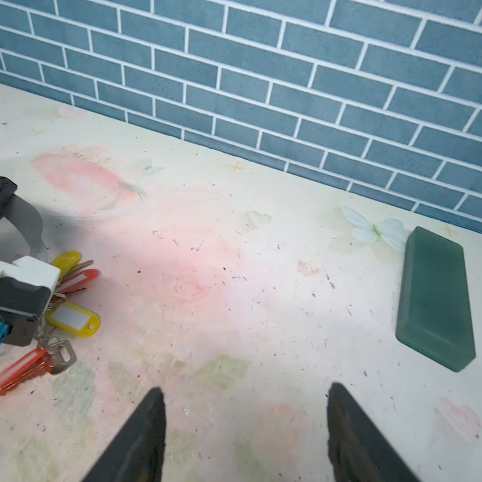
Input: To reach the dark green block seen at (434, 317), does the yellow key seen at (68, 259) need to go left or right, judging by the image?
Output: right
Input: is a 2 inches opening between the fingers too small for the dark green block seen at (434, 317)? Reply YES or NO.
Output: YES
